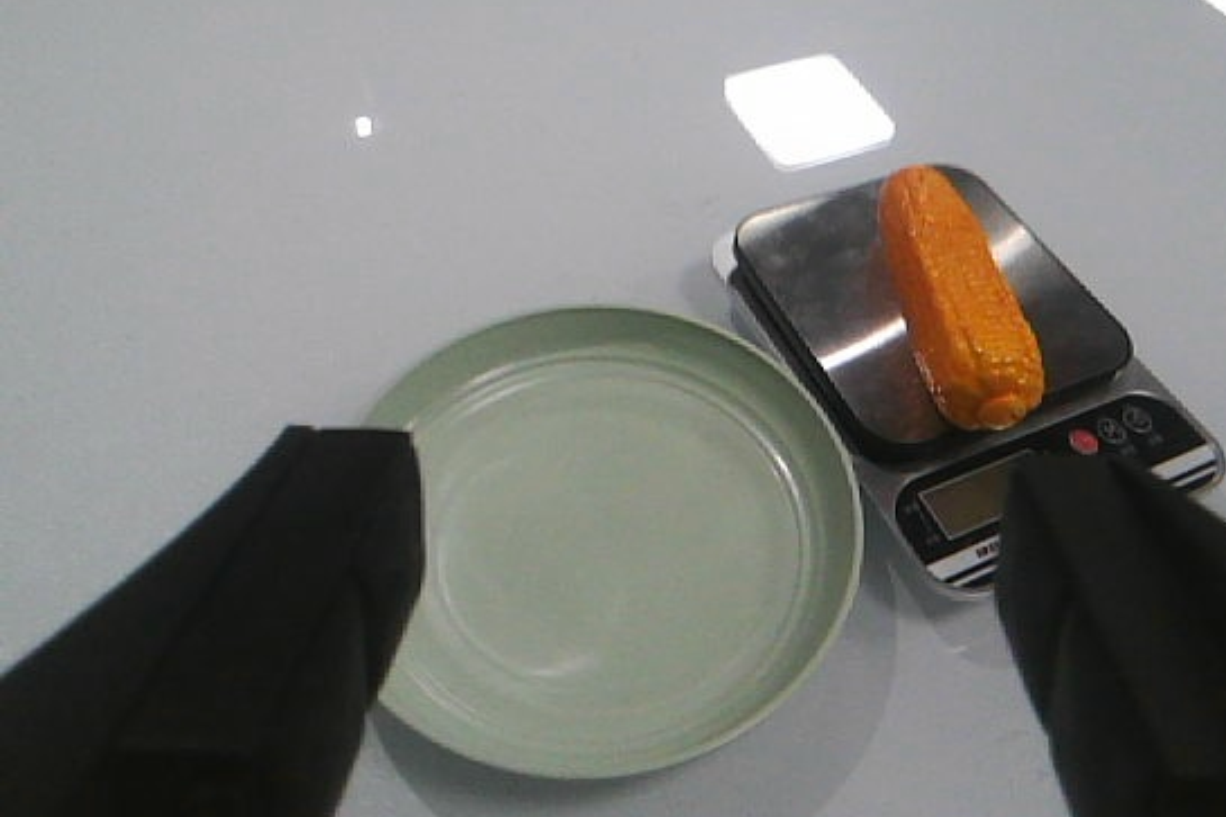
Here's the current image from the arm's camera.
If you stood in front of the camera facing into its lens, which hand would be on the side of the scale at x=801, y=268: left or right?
left
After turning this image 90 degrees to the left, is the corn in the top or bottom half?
top
